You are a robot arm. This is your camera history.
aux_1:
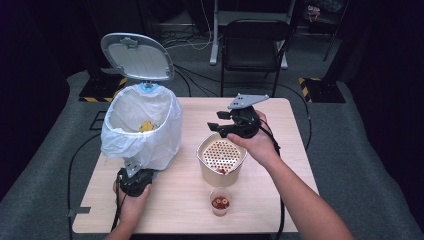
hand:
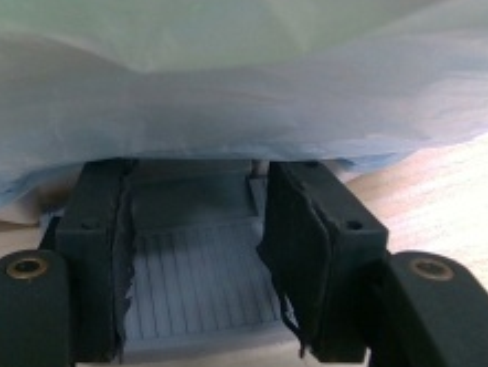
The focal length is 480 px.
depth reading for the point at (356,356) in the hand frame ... 85 mm
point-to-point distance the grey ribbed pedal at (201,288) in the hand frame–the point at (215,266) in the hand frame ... 6 mm
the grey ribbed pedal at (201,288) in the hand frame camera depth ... 99 mm
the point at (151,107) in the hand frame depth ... 80 mm
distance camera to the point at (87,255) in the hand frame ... 73 mm
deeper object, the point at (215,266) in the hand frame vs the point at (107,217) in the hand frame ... the point at (215,266) in the hand frame
